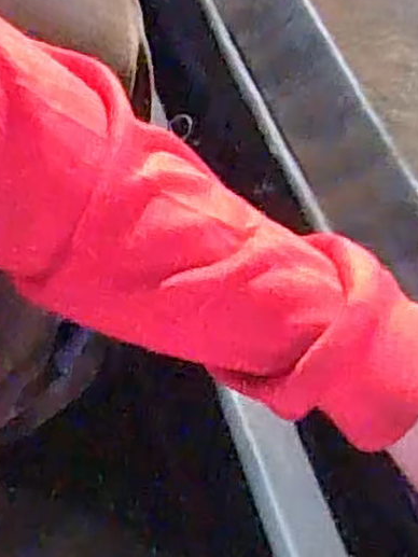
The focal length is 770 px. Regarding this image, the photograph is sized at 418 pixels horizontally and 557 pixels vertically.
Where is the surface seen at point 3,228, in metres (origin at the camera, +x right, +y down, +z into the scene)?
(-0.069, -0.017, 0.256)

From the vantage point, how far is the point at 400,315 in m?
0.276

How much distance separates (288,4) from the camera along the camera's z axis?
0.563 meters

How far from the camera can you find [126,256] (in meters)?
0.259

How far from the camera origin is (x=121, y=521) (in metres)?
0.654

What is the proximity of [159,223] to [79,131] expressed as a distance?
0.040m

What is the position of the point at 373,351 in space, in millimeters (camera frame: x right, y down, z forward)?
(54, 23, 258)

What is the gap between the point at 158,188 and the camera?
0.257 metres

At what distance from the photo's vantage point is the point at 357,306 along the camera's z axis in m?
0.260

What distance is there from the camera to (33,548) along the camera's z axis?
653mm

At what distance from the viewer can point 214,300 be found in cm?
26.4

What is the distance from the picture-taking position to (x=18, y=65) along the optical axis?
240mm

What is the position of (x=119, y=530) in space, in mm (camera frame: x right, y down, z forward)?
(-74, 203, 654)
